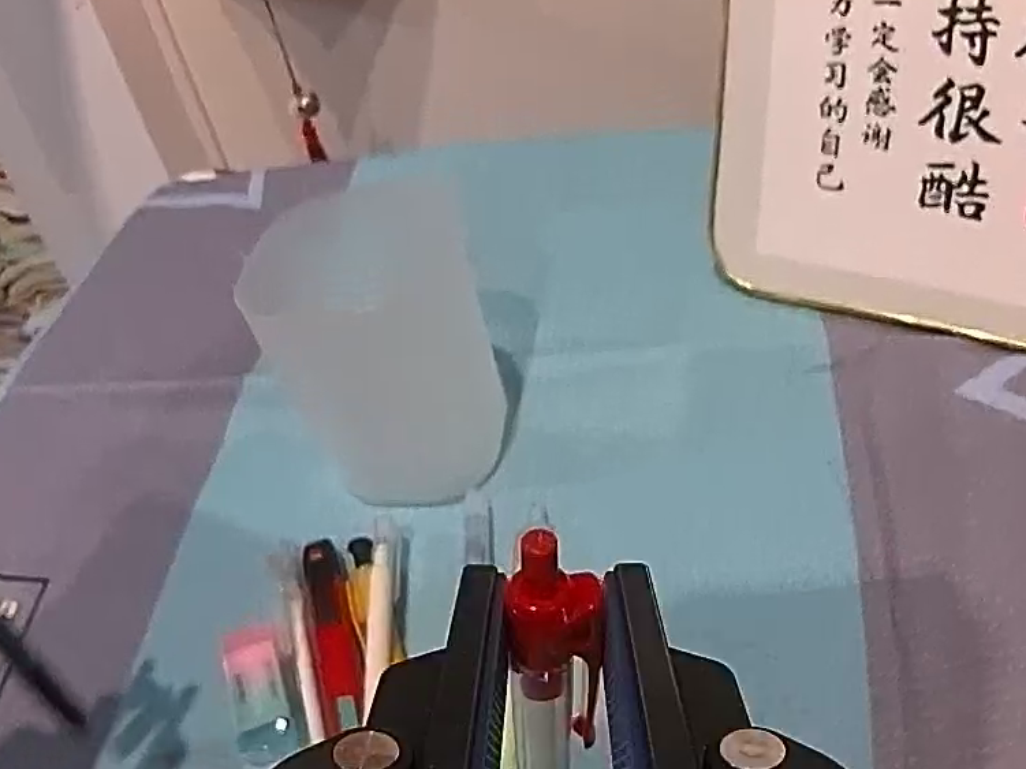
> Estimate the frosted plastic cup's real width, not how big it looks in the image. [cm] A rough figure will do. Say it as you would aloud.
seven centimetres
